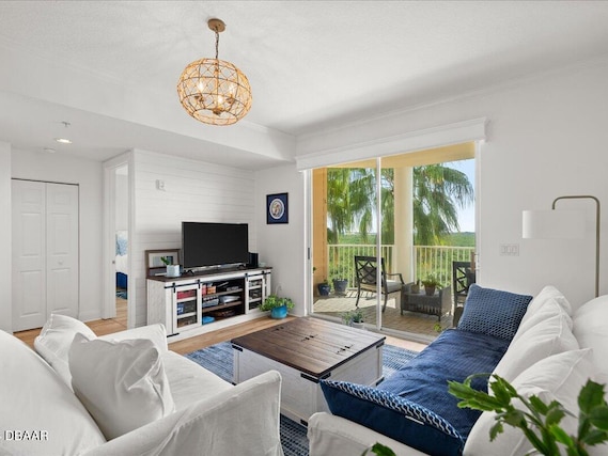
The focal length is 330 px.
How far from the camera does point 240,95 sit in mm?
2345

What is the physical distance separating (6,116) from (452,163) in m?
4.38

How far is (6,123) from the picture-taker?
3127 millimetres

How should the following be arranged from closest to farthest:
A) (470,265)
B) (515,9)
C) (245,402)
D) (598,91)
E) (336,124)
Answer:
(245,402) → (515,9) → (598,91) → (470,265) → (336,124)

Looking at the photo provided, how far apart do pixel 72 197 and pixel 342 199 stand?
12.3 ft

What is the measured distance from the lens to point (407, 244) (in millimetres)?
3933

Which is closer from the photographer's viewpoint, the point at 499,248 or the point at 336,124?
the point at 499,248

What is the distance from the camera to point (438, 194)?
3.68m

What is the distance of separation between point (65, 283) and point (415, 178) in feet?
15.7

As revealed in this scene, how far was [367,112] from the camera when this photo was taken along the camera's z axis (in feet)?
12.8

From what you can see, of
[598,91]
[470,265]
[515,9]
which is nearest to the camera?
[515,9]

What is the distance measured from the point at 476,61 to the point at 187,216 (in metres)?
3.79

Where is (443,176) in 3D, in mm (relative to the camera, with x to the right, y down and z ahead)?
(1559, -571, 3633)

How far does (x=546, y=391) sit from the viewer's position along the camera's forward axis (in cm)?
93

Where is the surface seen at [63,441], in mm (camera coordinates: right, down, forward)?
(-674, 599, 913)

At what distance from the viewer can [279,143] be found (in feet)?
15.1

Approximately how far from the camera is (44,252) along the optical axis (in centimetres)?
428

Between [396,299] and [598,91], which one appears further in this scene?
[396,299]

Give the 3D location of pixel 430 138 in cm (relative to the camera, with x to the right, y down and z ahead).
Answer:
(137, -98, 355)

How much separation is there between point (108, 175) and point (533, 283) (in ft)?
17.7

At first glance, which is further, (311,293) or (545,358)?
(311,293)

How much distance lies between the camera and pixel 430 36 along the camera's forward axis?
2376 mm

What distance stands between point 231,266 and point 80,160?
8.50 ft
